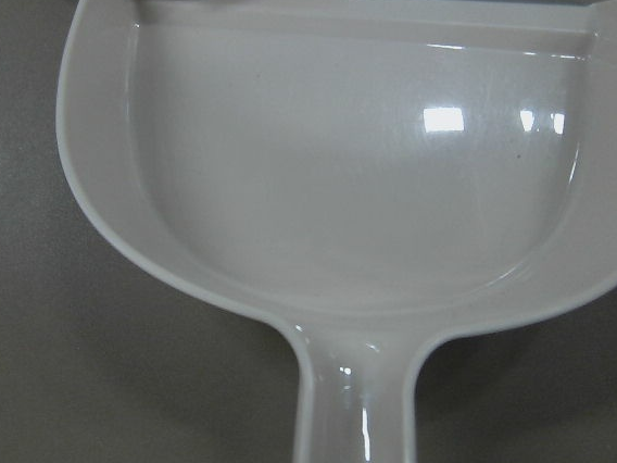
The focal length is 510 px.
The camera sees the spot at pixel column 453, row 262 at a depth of 0.206 m.
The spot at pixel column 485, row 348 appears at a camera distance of 0.200 m.
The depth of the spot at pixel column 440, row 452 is 0.190 m.
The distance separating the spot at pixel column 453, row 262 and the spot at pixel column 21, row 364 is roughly 0.177 m.
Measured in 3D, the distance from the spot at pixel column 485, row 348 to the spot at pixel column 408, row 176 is 0.076 m.
